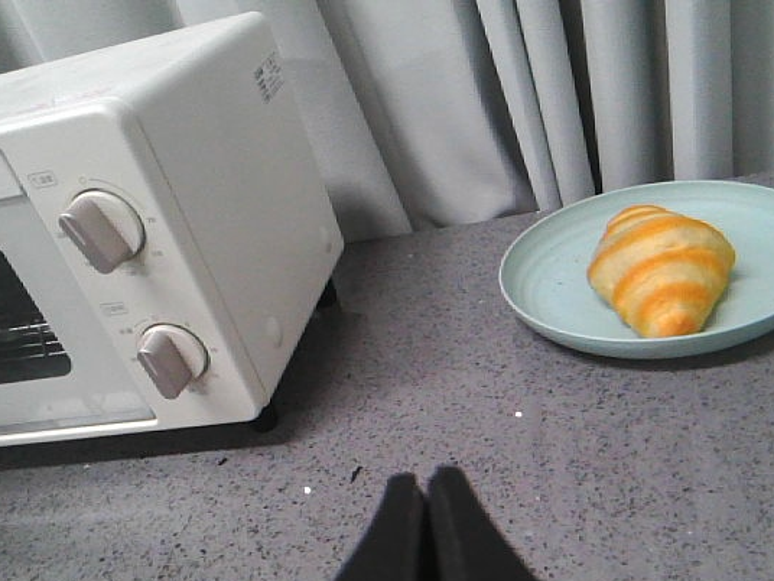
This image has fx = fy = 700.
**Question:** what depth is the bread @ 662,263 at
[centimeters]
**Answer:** approx. 40.5 centimeters

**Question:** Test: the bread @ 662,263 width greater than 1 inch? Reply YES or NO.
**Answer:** YES

